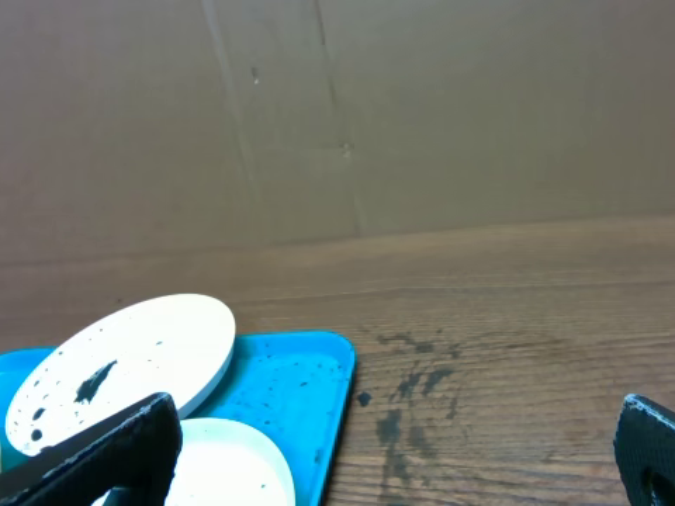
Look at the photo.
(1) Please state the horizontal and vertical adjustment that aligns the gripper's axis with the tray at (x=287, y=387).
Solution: 9.1 centimeters left / 18.8 centimeters down.
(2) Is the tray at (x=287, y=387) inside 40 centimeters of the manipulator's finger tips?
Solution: Yes.
